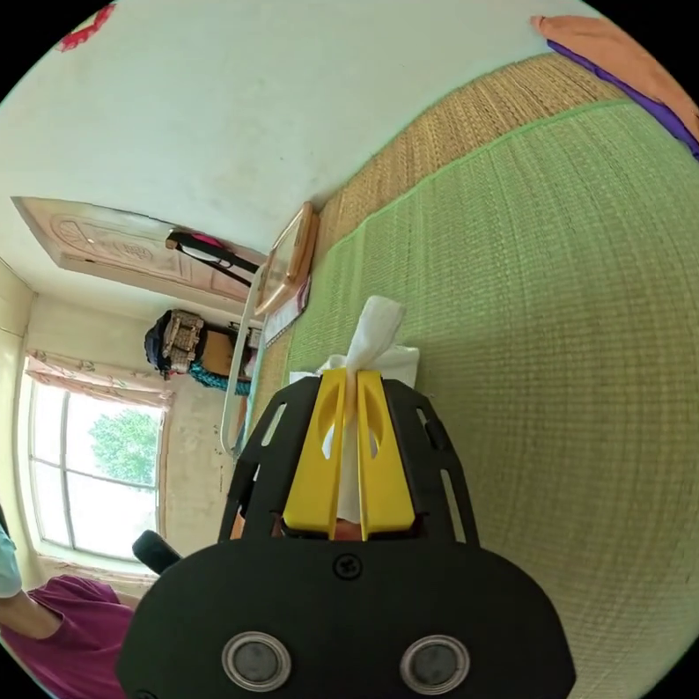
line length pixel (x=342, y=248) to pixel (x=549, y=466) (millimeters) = 617
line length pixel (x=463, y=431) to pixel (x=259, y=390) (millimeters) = 818
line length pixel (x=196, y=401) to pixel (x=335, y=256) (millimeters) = 2686
